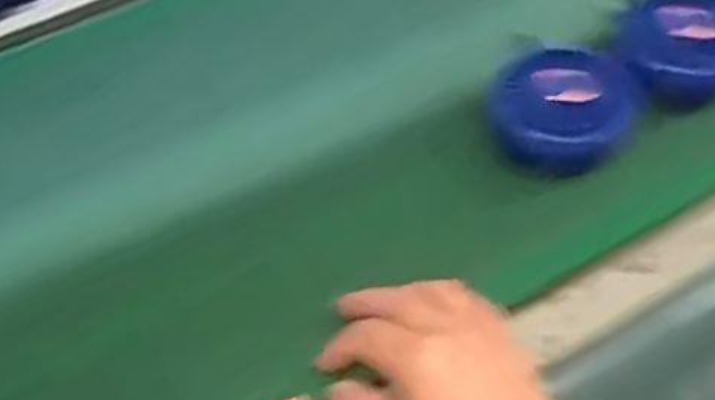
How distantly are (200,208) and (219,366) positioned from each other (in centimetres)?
13.1

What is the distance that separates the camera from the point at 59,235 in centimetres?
72.0

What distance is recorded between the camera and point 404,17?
2.537ft

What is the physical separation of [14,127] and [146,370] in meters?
0.22

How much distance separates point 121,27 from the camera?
763 millimetres

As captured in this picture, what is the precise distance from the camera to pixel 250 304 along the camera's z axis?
2.503 ft

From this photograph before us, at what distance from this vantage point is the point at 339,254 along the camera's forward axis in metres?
0.78

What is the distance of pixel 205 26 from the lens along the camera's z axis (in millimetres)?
775

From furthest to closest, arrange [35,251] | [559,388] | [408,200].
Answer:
[408,200] > [35,251] > [559,388]

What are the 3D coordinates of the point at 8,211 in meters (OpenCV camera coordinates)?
(-0.267, 0.008, 0.705)

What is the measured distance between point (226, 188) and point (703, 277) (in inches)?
15.41

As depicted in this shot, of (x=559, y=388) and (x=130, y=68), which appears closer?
(x=559, y=388)

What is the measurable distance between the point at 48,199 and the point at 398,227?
0.28 meters

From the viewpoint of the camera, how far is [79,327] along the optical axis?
707 millimetres

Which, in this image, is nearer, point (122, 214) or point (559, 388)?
point (559, 388)

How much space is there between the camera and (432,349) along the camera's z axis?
44.4cm

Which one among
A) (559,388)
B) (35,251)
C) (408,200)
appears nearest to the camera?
(559,388)

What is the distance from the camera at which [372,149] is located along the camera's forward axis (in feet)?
2.58

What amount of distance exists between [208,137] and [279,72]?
8.0 centimetres

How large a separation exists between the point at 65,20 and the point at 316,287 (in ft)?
0.98

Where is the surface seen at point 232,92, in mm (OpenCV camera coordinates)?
(-104, -90, 780)

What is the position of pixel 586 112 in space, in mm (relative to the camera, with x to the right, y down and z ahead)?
(139, -53, 583)
